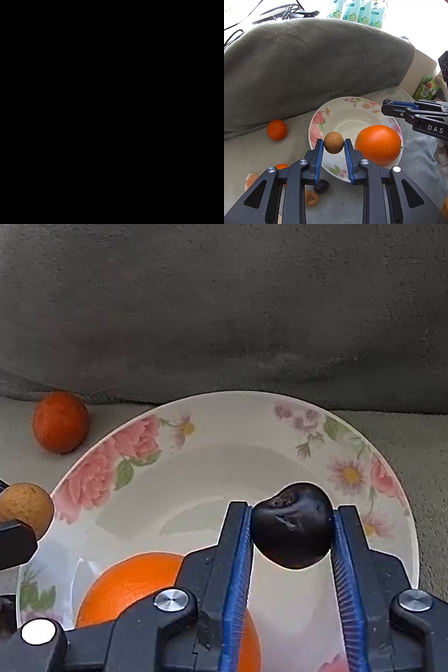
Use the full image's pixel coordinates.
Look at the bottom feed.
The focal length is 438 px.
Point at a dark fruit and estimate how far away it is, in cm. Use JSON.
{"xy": [293, 536], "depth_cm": 10.9}
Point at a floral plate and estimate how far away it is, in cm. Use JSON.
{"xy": [375, 470], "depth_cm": 17.5}
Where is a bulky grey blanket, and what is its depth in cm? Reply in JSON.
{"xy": [425, 228], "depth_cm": 15.2}
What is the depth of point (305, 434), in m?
0.202
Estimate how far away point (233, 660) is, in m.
0.071
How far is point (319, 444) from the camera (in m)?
0.197
